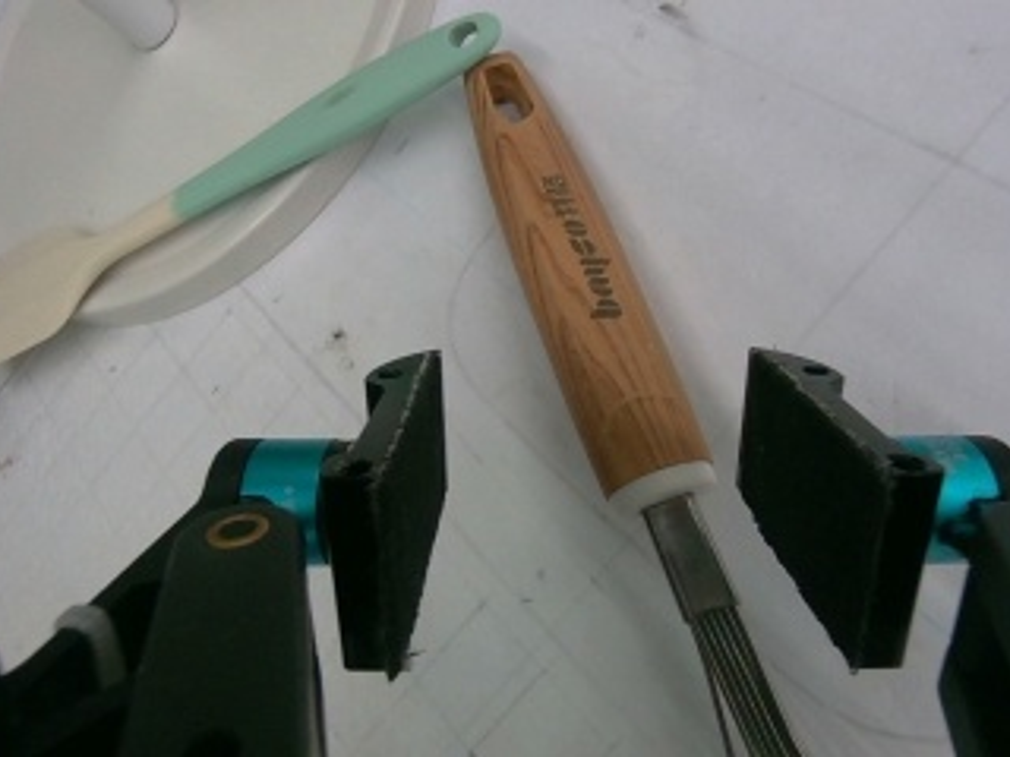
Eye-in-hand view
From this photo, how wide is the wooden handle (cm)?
The width across the wooden handle works out to 2.0 centimetres.
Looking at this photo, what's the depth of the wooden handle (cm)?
The camera's distance to the wooden handle comes out to 13.2 centimetres.
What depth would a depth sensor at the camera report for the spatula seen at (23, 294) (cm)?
The spatula seen at (23, 294) lies at roughly 21.5 centimetres from the camera.
